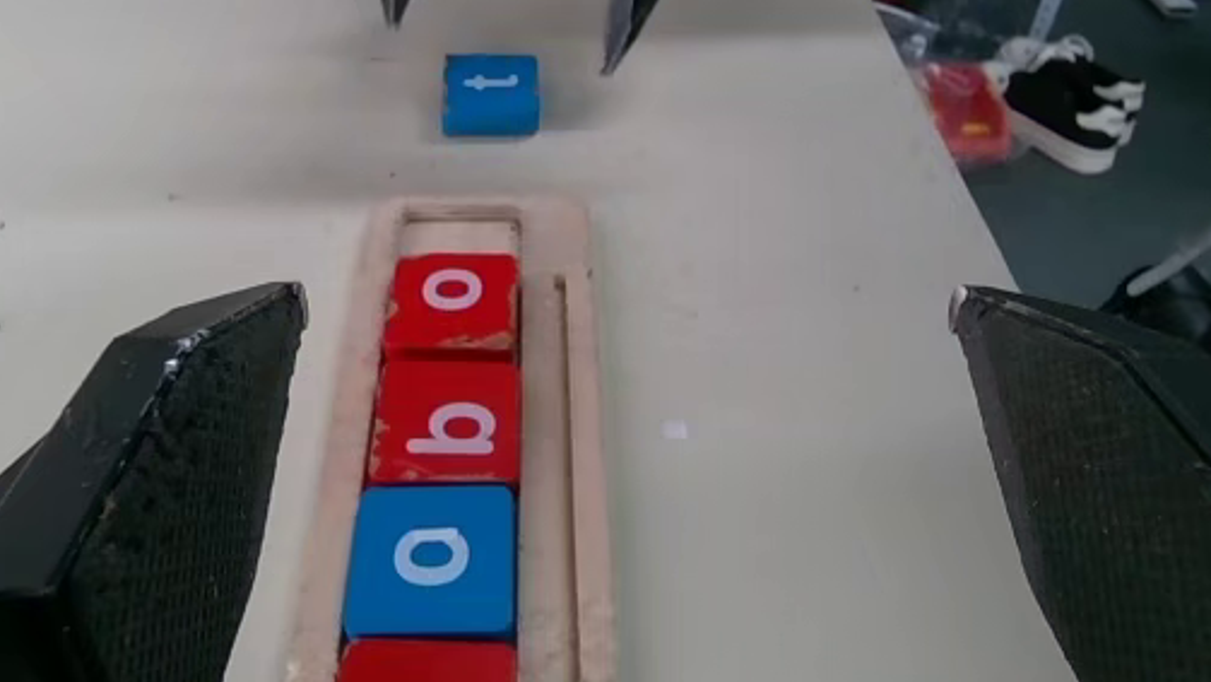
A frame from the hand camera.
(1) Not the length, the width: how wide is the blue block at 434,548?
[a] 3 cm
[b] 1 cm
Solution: [a]
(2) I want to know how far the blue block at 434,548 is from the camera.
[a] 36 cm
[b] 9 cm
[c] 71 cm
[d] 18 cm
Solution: [d]
